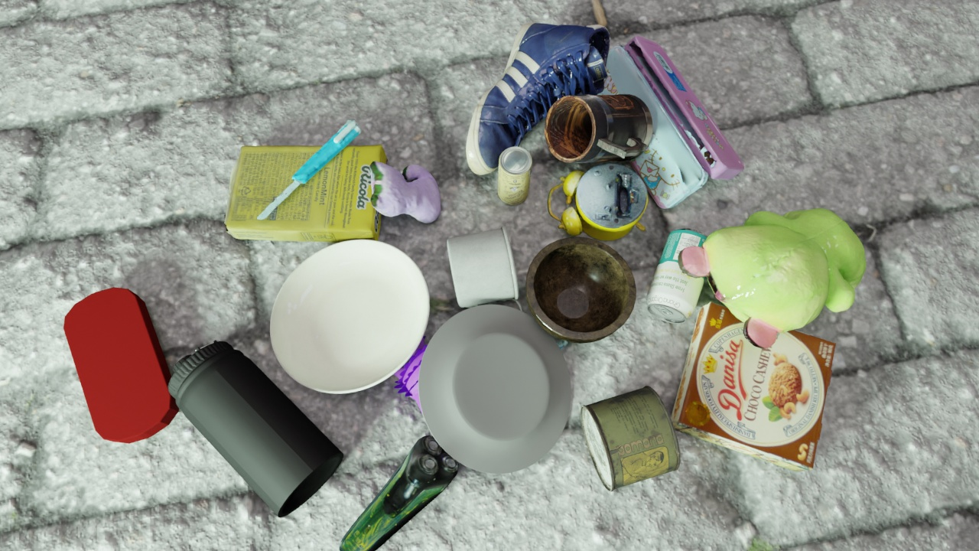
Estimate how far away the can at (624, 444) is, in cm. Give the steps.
Opposite edges: (616, 396), (644, 479)
Physical size parallel to the image plane: about 9.1 cm
Size in pixels = sqrt((644 - 616)^2 + (479 - 396)^2) = 88 px
Focal length: about 700 px
Depth = focal length * physical size / size in pixels = 700 * 9.1 / 88 = 72.4 cm
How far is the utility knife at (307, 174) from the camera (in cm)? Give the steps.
Opposite edges: (257, 219), (357, 124)
Physical size parallel to the image plane: about 16.1 cm
Size in pixels = sqrt((357 - 257)^2 + (219 - 124)^2) = 138 px
Depth = focal length * physical size / size in pixels = 700 * 16.1 / 138 = 81.7 cm
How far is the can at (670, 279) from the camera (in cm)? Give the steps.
Opposite edges: (694, 230), (664, 321)
Physical size parallel to the image plane: about 10.8 cm
Size in pixels = sqrt((694 - 664)^2 + (321 - 230)^2) = 96 px
Depth = focal length * physical size / size in pixels = 700 * 10.8 / 96 = 78.8 cm
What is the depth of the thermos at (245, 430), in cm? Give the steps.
Opposite edges: (187, 355), (316, 491)
Physical size parallel to the image plane: about 19.6 cm
Size in pixels = sqrt((316 - 187)^2 + (491 - 355)^2) = 187 px
Depth = focal length * physical size / size in pixels = 700 * 19.6 / 187 = 73.4 cm
